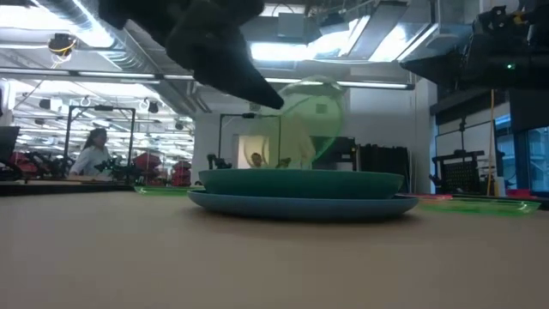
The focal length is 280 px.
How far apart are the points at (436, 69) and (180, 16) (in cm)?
40.1
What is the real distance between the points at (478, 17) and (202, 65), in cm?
40.4
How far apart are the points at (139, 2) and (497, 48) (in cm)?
46.8
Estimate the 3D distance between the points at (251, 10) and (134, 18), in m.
0.124
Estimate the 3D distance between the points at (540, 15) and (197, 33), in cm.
48.4
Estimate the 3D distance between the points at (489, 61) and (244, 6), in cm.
31.2
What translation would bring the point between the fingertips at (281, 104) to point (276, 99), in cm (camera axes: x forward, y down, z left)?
-0.7, -0.4, 0.6
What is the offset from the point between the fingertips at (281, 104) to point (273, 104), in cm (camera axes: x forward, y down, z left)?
-0.6, 0.1, 0.9
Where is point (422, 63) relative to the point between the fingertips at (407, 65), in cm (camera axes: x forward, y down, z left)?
-1.9, 0.2, -1.6
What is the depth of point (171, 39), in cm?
21.6
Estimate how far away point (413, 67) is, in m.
0.464
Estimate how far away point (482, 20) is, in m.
0.408
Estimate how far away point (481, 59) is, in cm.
35.5
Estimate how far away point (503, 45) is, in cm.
39.6
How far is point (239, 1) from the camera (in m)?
0.278
